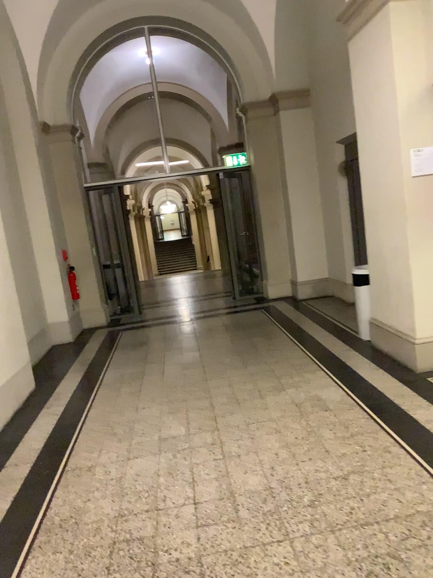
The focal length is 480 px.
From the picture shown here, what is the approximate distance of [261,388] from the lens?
3.92m

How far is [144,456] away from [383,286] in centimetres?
252

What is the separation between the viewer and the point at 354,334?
4941 millimetres

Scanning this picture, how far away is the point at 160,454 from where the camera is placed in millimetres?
3035

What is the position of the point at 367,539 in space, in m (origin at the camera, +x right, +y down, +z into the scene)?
(0.65, 1.10, 2.05)

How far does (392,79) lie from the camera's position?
361 cm

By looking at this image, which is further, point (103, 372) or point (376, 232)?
point (103, 372)

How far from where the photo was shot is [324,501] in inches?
92.4

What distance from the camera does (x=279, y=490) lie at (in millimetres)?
2494

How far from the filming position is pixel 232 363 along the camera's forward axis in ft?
15.2

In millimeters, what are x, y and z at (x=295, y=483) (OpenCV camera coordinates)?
(422, 1057, 2533)

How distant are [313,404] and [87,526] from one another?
1.75 meters

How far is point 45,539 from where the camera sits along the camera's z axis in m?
2.35

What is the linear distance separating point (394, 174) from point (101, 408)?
9.85ft

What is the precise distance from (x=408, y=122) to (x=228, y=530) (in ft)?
10.00

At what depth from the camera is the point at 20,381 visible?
4.40 meters

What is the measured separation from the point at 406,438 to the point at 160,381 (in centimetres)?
227

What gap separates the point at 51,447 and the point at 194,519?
143cm

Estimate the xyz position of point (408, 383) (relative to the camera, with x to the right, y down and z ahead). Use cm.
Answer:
(144, 75, 358)
